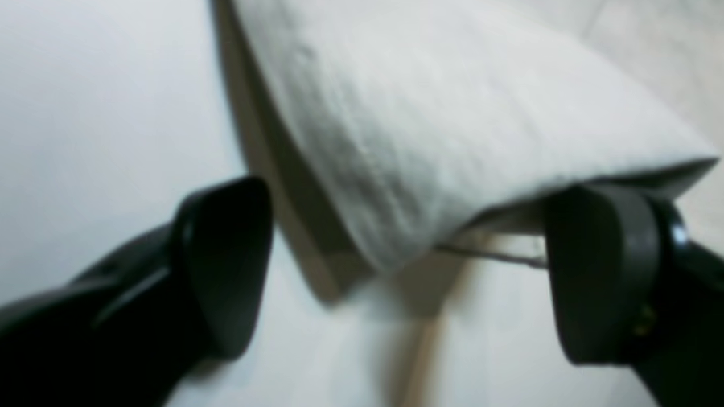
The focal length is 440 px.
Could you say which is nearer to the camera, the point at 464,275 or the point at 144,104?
the point at 144,104

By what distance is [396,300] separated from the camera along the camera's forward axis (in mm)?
134

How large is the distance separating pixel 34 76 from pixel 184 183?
3.2 cm

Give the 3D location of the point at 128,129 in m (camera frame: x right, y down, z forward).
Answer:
(-0.048, -0.015, 0.098)

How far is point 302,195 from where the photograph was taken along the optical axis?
0.12 m

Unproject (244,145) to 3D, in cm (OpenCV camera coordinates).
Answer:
(-2.8, -1.4, 11.0)

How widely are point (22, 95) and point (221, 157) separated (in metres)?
0.04

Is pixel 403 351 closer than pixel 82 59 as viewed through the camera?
No

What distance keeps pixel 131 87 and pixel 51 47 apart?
0.01 metres

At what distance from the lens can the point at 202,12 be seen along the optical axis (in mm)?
104

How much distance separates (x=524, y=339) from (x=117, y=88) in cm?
14.9

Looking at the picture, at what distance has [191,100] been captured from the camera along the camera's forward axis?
0.10 m

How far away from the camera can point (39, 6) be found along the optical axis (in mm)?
90

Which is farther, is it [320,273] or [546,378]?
[546,378]

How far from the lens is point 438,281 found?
0.14 meters

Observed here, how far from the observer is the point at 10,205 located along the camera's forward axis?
90mm

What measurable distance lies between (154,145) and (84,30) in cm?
2.4

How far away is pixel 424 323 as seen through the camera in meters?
0.14

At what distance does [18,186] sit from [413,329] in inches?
4.08

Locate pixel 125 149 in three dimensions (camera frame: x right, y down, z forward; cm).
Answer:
(-4.9, -1.1, 9.8)

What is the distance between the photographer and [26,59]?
3.53 inches
